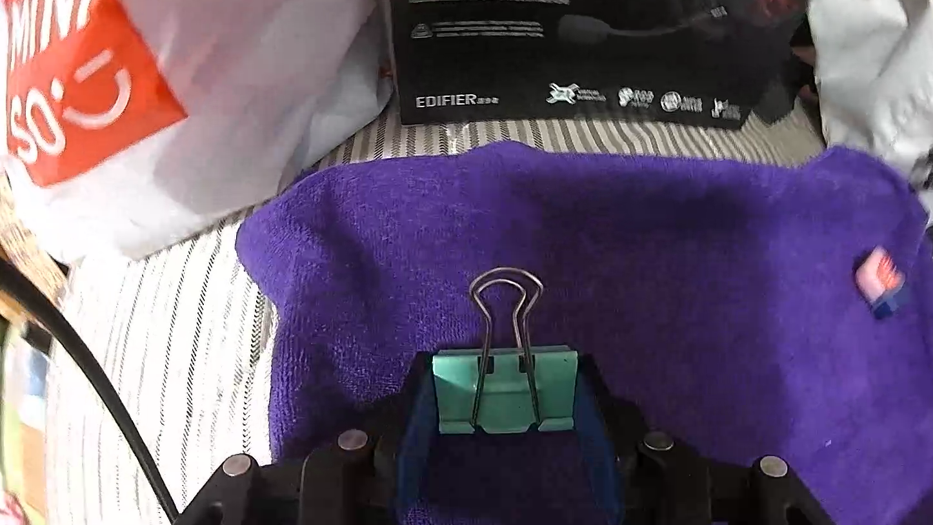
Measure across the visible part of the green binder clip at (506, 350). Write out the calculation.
Real size ≈ 3.4 cm
Edges: (453, 350), (572, 350)
Apparent size = 572 - 453 = 119 px
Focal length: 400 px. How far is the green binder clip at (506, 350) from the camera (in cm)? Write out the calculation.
Distance = focal length × real size / apparent size = 400 × 3.4 / 119 = 11.4 cm
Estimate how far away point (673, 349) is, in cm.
13.4
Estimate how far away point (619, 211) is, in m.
0.141
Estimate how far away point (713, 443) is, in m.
0.116
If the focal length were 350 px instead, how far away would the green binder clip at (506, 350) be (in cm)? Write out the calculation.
Distance = focal length × real size / apparent size = 350 × 3.4 / 119 = 10.0 cm
